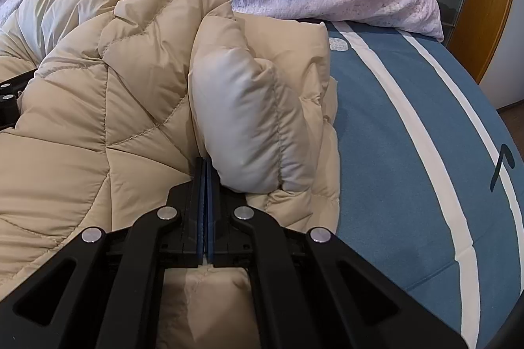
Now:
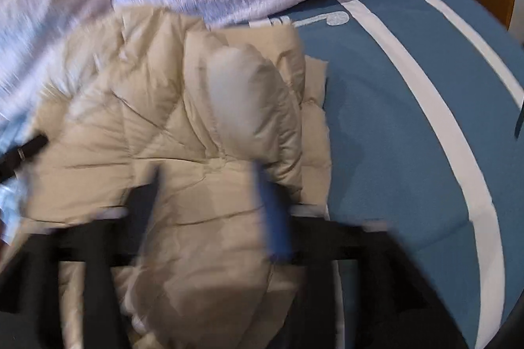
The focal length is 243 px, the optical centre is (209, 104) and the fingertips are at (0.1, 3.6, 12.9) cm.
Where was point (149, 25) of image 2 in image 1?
out of view
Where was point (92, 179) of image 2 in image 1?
[44, 161]
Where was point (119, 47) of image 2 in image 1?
[115, 0]
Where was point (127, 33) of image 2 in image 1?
out of view
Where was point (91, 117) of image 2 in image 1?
[61, 76]
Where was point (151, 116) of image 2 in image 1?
[148, 102]
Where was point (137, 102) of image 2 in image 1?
[134, 76]
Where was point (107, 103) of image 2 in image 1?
[89, 64]
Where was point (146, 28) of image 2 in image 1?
out of view
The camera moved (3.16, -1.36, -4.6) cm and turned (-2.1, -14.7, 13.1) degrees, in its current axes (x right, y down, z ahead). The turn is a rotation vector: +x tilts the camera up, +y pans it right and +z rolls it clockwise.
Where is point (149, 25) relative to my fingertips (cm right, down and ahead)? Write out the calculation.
In image 1: out of view, so can't triangulate
Depth ≈ 16.0 cm
Right of the camera ≈ -4.2 cm
Down from the camera ≈ -5.5 cm
From the fingertips = (right, down, depth) - fingertips = (-4.2, -5.5, 16.0) - (0.1, 3.6, 12.9) = (-4.3, -9.1, 3.1) cm
Is that point where the fingertips would close? no
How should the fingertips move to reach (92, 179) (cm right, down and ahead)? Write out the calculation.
In image 1: (44, 161)
Lens distortion: too large to triangulate
Depth ≈ 13.8 cm
Right of the camera ≈ -7.5 cm
Down from the camera ≈ 4.8 cm
From the fingertips = (right, down, depth) - fingertips = (-7.5, 4.8, 13.8) - (0.1, 3.6, 12.9) = (-7.6, 1.2, 0.9) cm
Is that point where the fingertips would close? no
